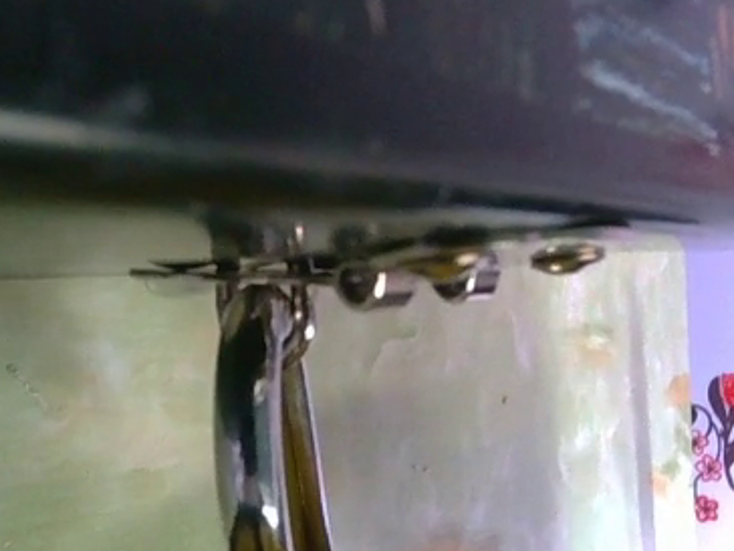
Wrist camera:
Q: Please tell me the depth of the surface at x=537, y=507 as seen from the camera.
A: 0.303 m
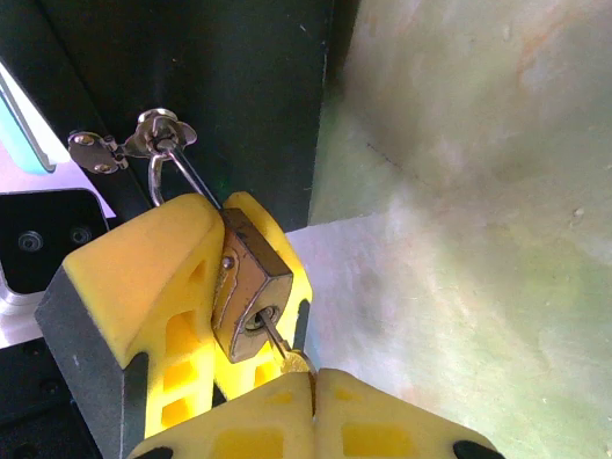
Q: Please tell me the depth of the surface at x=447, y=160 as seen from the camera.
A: 0.111 m
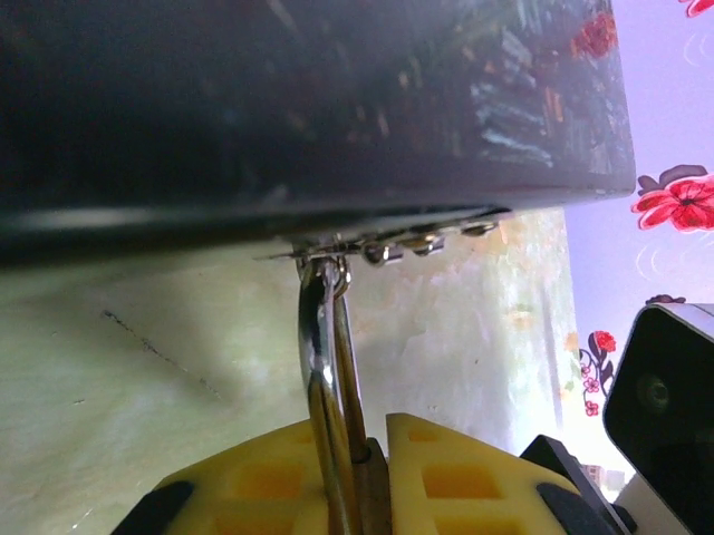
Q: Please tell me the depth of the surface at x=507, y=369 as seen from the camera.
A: 0.319 m
